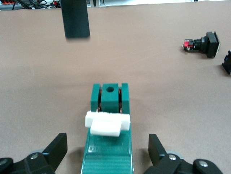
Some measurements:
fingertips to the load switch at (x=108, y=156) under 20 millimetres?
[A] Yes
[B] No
[B]

